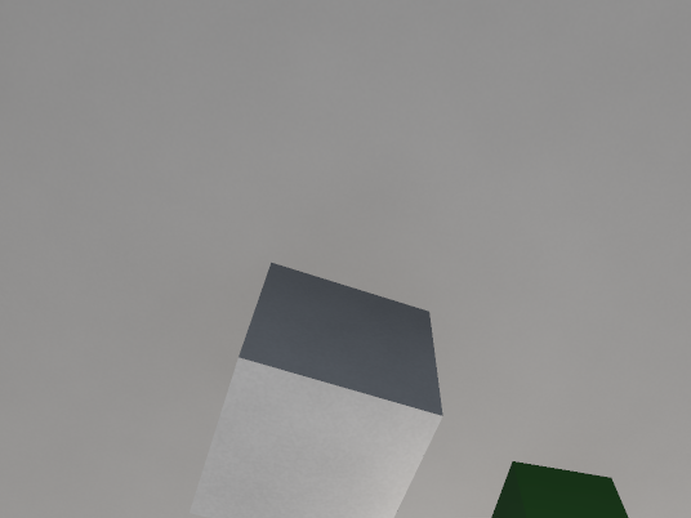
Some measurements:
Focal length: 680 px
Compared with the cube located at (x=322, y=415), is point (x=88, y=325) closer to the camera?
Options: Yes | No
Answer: No
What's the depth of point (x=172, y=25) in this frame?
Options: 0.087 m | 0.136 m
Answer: 0.136 m
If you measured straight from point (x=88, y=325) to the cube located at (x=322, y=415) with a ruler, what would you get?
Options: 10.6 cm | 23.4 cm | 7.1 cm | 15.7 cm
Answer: 7.1 cm
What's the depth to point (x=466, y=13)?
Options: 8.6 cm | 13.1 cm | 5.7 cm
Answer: 13.1 cm
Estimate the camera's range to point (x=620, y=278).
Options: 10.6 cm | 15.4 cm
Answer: 15.4 cm
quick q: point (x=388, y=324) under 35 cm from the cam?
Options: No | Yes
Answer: Yes
